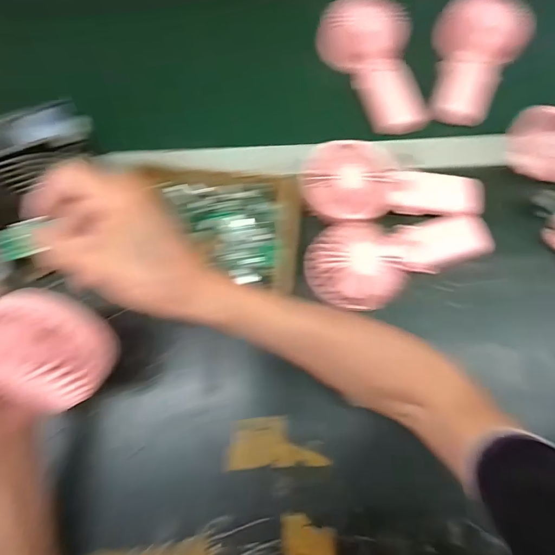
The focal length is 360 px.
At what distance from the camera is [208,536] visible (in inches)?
12.69

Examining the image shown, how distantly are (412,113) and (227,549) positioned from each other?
1.646 feet

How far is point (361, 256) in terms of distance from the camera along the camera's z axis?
352 mm

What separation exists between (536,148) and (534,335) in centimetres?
22.8

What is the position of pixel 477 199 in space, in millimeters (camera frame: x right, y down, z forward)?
(217, -85, 388)

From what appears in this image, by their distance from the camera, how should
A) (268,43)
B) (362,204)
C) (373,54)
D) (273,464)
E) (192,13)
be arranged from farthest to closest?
(268,43) → (192,13) → (373,54) → (362,204) → (273,464)

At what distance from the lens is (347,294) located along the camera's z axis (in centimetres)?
35.5

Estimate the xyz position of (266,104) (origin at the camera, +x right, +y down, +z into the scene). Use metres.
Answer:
(-0.023, -0.355, 0.738)

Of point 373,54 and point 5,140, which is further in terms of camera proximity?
point 373,54

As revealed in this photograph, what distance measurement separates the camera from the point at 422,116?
0.437m

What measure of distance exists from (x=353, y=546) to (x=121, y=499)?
21.7cm

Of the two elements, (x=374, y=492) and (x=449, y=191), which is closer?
(x=374, y=492)

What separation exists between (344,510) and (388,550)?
4.8cm

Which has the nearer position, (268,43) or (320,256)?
(320,256)

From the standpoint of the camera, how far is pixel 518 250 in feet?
1.351

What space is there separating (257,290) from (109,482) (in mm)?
232

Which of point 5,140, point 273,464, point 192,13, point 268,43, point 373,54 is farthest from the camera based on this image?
point 268,43

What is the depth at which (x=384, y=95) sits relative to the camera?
440 mm

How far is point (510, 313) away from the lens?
0.414 m

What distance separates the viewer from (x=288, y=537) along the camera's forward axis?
1.069ft

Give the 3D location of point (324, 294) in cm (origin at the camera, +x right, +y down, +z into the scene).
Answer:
(4.7, 1.7, 35.7)

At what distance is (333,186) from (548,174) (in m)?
0.247

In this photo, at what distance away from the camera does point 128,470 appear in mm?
339
